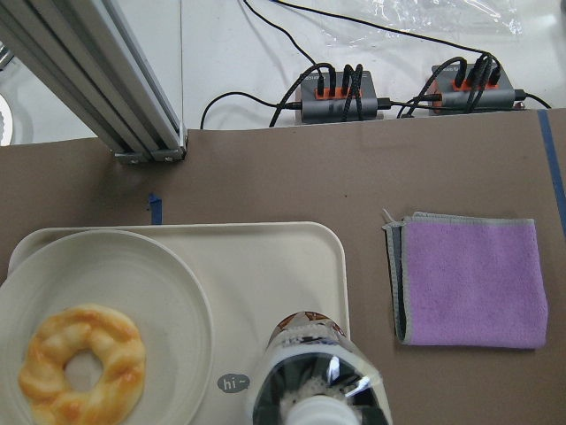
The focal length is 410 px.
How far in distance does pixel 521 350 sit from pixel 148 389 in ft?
1.100

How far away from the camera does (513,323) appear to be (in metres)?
0.358

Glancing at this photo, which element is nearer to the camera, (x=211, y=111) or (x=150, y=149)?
(x=150, y=149)

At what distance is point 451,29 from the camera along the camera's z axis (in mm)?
571

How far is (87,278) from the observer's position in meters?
0.373

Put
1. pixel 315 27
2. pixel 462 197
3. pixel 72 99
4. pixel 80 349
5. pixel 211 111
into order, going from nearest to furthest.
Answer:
pixel 72 99 < pixel 80 349 < pixel 462 197 < pixel 211 111 < pixel 315 27

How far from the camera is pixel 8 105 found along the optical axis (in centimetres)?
53.1

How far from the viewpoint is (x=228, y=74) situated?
55.0 centimetres

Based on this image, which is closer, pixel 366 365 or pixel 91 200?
pixel 366 365

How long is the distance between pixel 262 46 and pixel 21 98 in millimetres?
327

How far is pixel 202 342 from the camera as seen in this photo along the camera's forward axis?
35.7 centimetres

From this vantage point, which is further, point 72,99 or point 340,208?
point 340,208

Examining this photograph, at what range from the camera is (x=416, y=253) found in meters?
0.381

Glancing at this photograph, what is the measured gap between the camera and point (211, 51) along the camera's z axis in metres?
0.559

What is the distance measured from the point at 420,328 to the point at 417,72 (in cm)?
35.8

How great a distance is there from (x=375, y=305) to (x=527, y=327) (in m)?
0.131

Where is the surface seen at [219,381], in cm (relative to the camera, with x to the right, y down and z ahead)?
(-5.7, 15.0, 36.0)

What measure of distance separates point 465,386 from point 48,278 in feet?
1.263

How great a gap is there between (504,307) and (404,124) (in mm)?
199

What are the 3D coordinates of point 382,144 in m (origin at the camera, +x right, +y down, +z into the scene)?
(0.101, -0.068, 0.418)

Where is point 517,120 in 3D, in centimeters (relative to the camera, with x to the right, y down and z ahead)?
(24.4, -9.4, 42.6)

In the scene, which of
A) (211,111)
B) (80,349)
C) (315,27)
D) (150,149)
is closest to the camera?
(80,349)

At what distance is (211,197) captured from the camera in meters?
0.401
